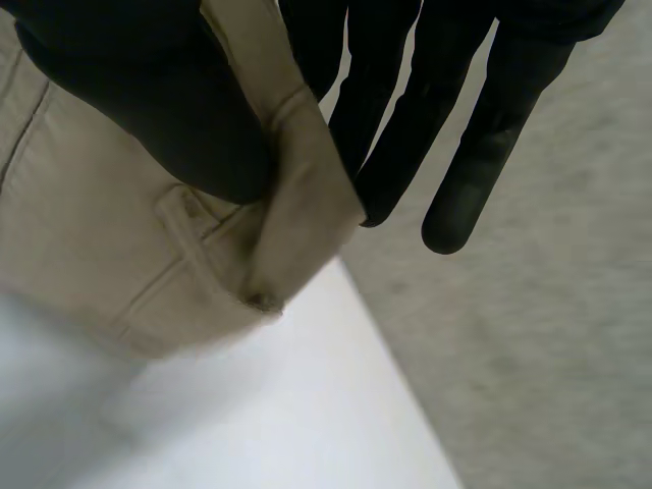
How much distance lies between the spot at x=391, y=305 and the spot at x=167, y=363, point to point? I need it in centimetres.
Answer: Measured in 3D, the distance from the spot at x=391, y=305 to the spot at x=167, y=363 is 45.8 centimetres.
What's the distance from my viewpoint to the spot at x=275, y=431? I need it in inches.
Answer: The range from the camera to the spot at x=275, y=431 is 15.0 inches.
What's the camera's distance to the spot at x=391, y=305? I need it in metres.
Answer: The range from the camera to the spot at x=391, y=305 is 0.710 metres.
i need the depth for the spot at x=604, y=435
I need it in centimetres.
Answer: The spot at x=604, y=435 lies at roughly 56.7 centimetres from the camera.
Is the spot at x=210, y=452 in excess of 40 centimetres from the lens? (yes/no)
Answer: no
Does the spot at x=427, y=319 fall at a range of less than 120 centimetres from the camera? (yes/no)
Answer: yes
